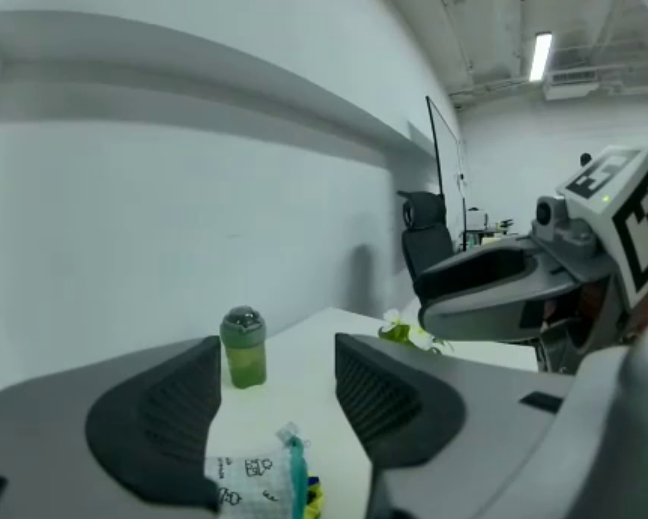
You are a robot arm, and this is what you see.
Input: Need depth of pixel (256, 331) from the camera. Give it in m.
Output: 0.39 metres.
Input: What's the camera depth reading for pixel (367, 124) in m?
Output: 0.91 metres.
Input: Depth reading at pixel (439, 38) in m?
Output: 1.87 metres.
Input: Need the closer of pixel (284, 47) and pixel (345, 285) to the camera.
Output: Pixel (284, 47).
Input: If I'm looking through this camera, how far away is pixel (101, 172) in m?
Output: 0.30 metres.
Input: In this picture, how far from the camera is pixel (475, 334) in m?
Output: 0.14 metres.
